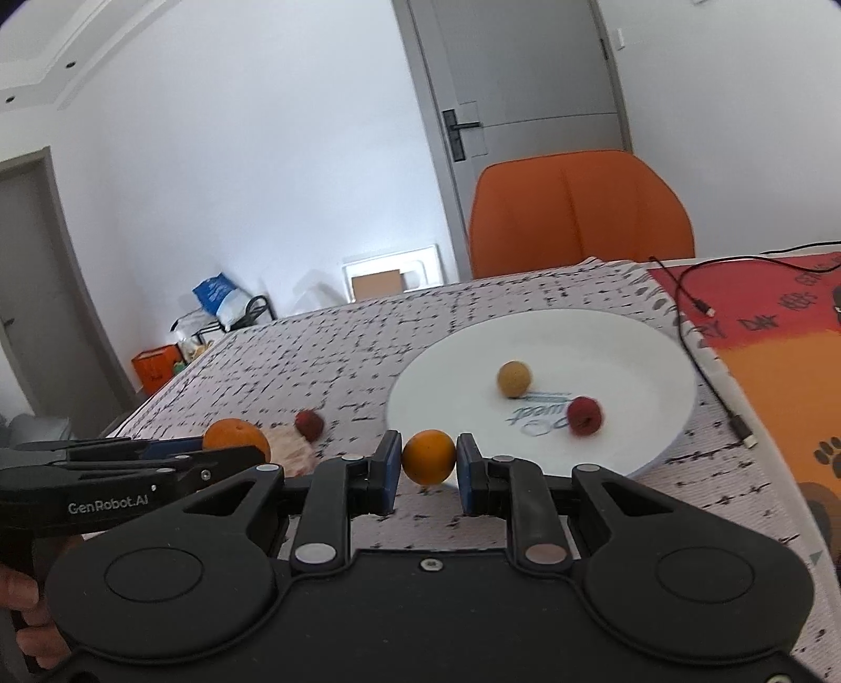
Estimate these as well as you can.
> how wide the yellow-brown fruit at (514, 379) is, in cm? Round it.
About 3 cm across.
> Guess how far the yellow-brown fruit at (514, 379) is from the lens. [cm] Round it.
28 cm or so.
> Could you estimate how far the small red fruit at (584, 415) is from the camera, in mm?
About 226 mm.
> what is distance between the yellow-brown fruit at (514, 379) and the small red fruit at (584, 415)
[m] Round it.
The distance is about 0.07 m.
